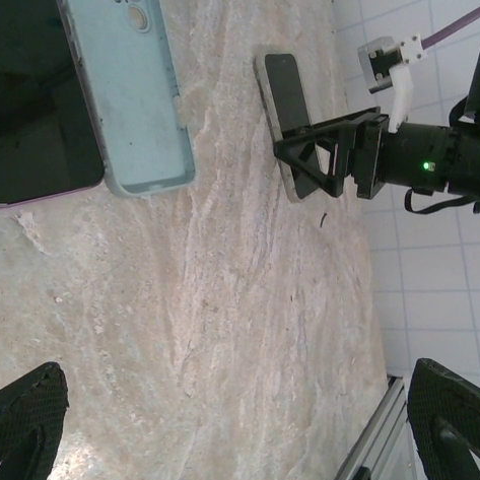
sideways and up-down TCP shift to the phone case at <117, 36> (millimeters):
left 76; up 76
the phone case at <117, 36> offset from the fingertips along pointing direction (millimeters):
215
